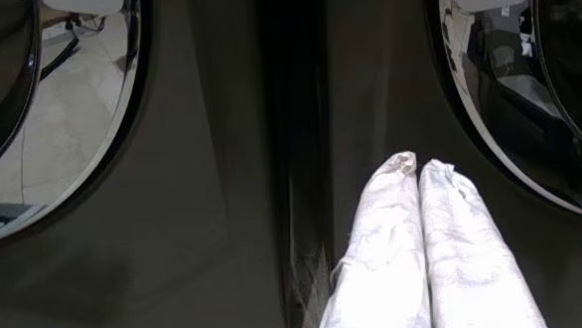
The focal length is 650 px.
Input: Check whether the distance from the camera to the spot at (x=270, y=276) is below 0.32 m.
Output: No.
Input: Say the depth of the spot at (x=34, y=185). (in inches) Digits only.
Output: 21.4
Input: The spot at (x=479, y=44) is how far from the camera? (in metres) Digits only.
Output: 0.453
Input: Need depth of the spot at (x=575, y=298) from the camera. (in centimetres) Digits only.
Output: 65.5
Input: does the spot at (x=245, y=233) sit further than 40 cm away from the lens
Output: Yes.
